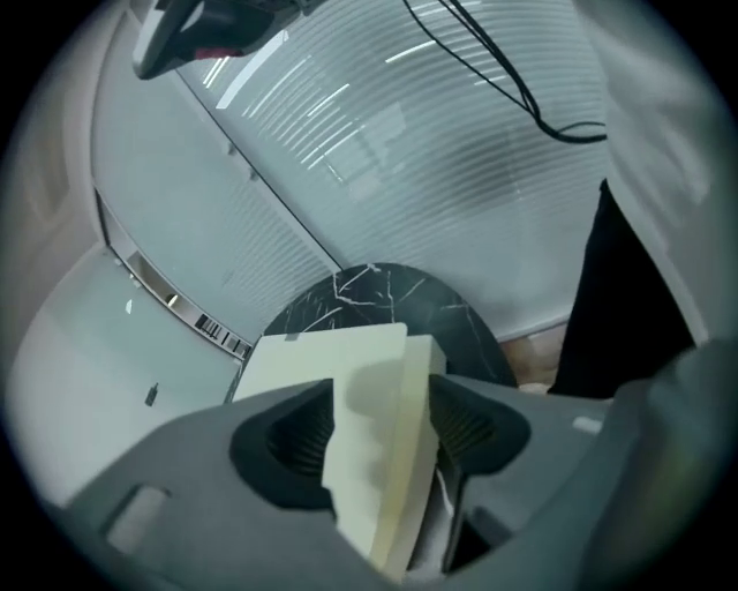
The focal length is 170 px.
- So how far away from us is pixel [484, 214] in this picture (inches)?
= 14
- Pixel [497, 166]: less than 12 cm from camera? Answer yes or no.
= no
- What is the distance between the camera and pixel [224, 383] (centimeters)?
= 136
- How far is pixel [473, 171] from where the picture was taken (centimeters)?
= 30
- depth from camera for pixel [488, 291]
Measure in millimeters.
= 520
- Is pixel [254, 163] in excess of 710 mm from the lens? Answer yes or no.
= no
